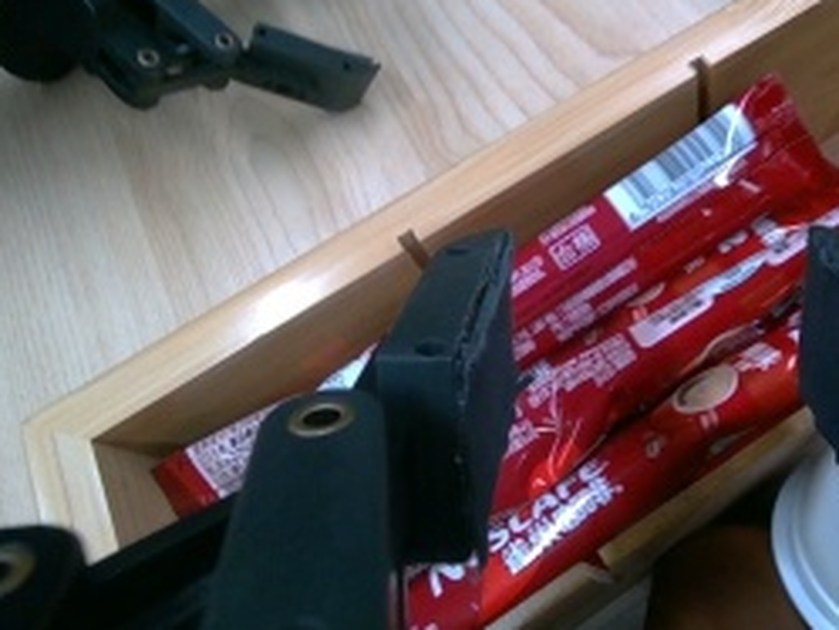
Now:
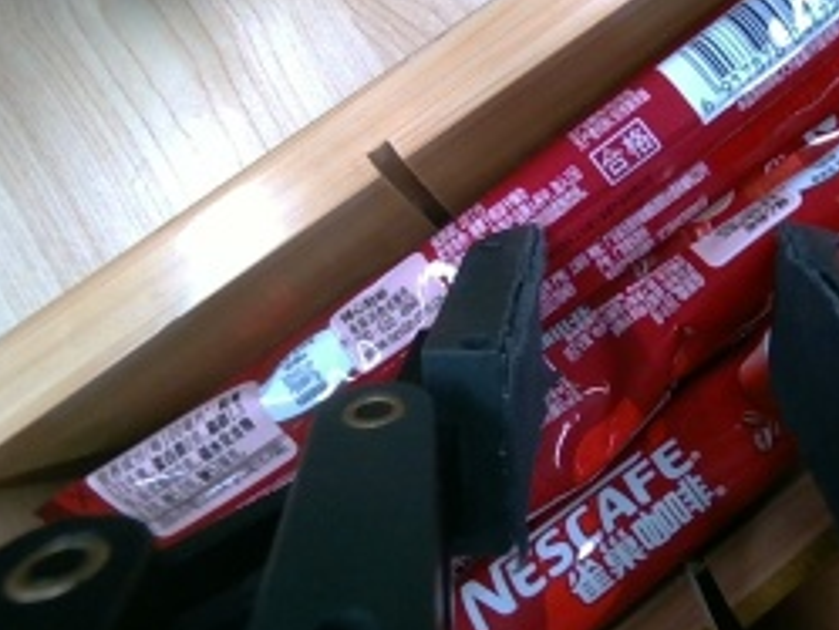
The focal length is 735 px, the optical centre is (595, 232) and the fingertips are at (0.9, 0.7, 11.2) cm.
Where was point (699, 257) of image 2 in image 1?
[633, 338]
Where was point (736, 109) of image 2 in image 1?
[655, 221]
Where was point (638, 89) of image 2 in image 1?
[589, 205]
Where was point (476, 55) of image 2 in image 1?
[476, 175]
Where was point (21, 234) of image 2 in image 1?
[168, 317]
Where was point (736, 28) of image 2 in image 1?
[659, 166]
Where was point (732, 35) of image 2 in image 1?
[657, 171]
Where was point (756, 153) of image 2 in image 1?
[679, 256]
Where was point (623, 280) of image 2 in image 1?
[575, 346]
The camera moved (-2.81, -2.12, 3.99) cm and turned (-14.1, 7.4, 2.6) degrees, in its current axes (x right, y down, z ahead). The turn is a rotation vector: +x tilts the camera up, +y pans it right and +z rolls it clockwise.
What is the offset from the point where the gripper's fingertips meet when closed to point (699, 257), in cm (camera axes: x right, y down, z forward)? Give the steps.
Match in image 1: (633, 338)
Lens distortion: small
Corrected for the turn = (633, 338) rotated by (14.1, -7.4, -2.6) degrees = (538, 156)
Parallax in x = 538 - 699 = -161 px
Pixels from centre = 538 - 595 = -57 px
Depth = (focal length × move right - pixels from centre × move ahead) / parallax = (735 × (-2.81) - (-57) × 3.99) / (-161) = (-2065.35 - (-227.43)) / (-161) = -1837.92 / (-161) = 11.4 cm
Right of the camera = (x - centre x) × depth / focal length = (699 - 595) × 11.4 / 735 = 1.6 cm
Down from the camera = (y - centre y) × depth / focal length = (257 - 232) × 11.4 / 735 = 0.4 cm
From the fingertips = (right, down, depth) - fingertips = (1.6, 0.4, 11.4) - (0.9, 0.7, 11.2) = (0.7, -0.3, 0.2) cm
Between the fingers? yes
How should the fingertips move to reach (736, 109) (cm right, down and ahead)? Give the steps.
Match in image 1: (655, 221)
Lens distortion: small
Corrected for the turn = (655, 221) rotated by (14.1, -7.4, -2.6) degrees = (555, 35)
Parallax in x = 555 - 736 = -181 px
Pixels from centre = 555 - 595 = -40 px
Depth = (focal length × move right - pixels from centre × move ahead) / parallax = (735 × (-2.81) - (-40) × 3.99) / (-181) = (-2065.35 - (-159.6)) / (-181) = -1905.75 / (-181) = 10.5 cm
Right of the camera = (x - centre x) × depth / focal length = (736 - 595) × 10.5 / 735 = 2.0 cm
Down from the camera = (y - centre y) × depth / focal length = (109 - 232) × 10.5 / 735 = -1.8 cm
From the fingertips = (right, down, depth) - fingertips = (2.0, -1.8, 10.5) - (0.9, 0.7, 11.2) = (1.1, -2.5, -0.7) cm
Between the fingers? no
